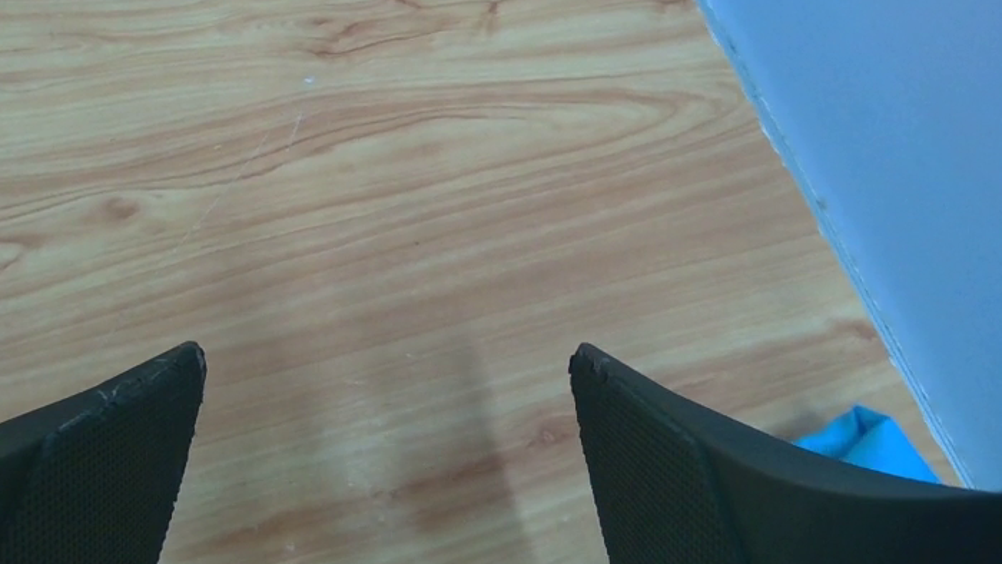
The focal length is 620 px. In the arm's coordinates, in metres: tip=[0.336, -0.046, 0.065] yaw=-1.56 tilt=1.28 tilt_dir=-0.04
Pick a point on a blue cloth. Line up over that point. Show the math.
Blue cloth: pixel (863, 441)
Spot straight below the gripper: (364, 404)
Gap right in the picture ≈ 0.155 m
Gap up in the picture ≈ -0.011 m
Picture right, in the arm's axes = (cos(yaw), sin(yaw)) = (cos(-1.56), sin(-1.56)) = (0.011, -1.000)
Picture up, in the arm's axes = (-sin(yaw), cos(yaw)) = (1.000, 0.011)
Move = gap right * picture right + gap up * picture up = 0.155 * (0.011, -1.000) + (-0.011) * (1.000, 0.011) = (-0.009, -0.155) m
Target = tip + move = (0.336, -0.046) + (-0.009, -0.155) = (0.327, -0.201) m
Length of the move = sqrt((-0.009)^2 + (-0.155)^2) = 0.155 m
Lined up already (within 0.02 m)? 0.155 >= 0.02, so no
